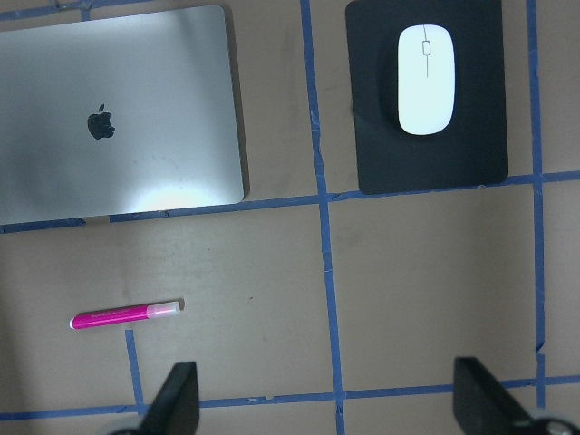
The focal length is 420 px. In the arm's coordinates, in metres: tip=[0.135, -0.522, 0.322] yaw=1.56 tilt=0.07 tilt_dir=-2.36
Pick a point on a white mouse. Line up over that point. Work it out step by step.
White mouse: at (426, 56)
Spot straight below the gripper: (317, 249)
Error right in the image ≈ 0.115 m
Error up in the image ≈ 0.204 m
Image right, in the arm's axes = (cos(yaw), sin(yaw)) = (cos(1.56), sin(1.56)) = (0.011, 1.000)
Image up, in the arm's axes = (-sin(yaw), cos(yaw)) = (-1.000, 0.011)
Move = error right × image right + error up × image up = 0.115 × (0.011, 1.000) + 0.204 × (-1.000, 0.011) = (-0.203, 0.117) m
Goal = tip + move = (0.135, -0.522) + (-0.203, 0.117) = (-0.068, -0.405) m
Distance to move = √((-0.203)² + 0.117²) = 0.234 m
Lined up to begin with (within 0.02 m)? 0.234 ≥ 0.02, so no
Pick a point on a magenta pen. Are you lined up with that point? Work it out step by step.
Magenta pen: at (113, 316)
Spot straight below the gripper: (317, 249)
Error right in the image ≈ -0.244 m
Error up in the image ≈ -0.078 m
Image right, in the arm's axes = (cos(yaw), sin(yaw)) = (cos(1.56), sin(1.56)) = (0.011, 1.000)
Image up, in the arm's axes = (-sin(yaw), cos(yaw)) = (-1.000, 0.011)
Move = error right × image right + error up × image up = -0.244 × (0.011, 1.000) + (-0.078) × (-1.000, 0.011) = (0.075, -0.245) m
Goal = tip + move = (0.135, -0.522) + (0.075, -0.245) = (0.210, -0.767) m
Distance to move = √(0.075² + (-0.245)²) = 0.256 m
Lined up (within 0.02 m)? 0.256 ≥ 0.02, so no
